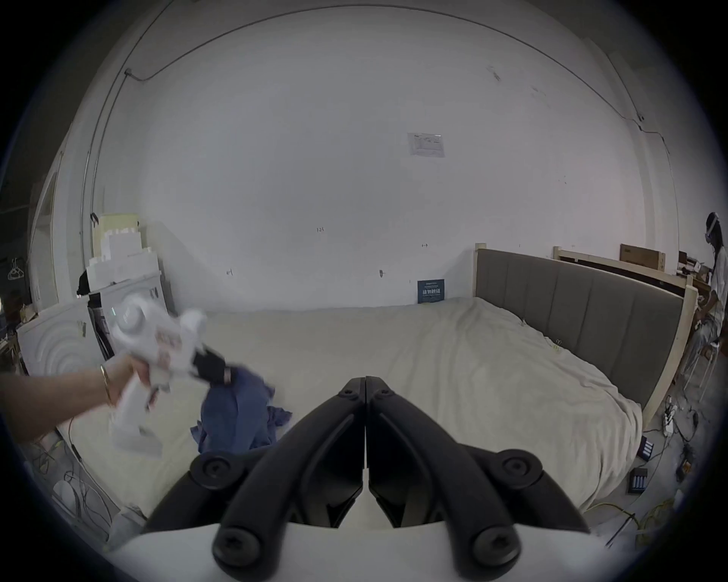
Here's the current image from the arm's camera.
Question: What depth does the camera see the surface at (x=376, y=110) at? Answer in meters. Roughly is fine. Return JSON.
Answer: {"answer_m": 1.03}

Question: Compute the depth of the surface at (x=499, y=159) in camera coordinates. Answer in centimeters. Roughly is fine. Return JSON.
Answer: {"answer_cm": 110}

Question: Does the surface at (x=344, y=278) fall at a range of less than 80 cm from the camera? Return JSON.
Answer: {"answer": false}

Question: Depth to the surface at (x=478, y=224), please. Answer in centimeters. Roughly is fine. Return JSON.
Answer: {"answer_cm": 121}

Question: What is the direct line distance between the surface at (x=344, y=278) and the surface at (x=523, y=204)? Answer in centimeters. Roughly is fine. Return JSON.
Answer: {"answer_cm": 136}

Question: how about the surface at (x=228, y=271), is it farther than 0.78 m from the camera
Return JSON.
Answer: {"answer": true}

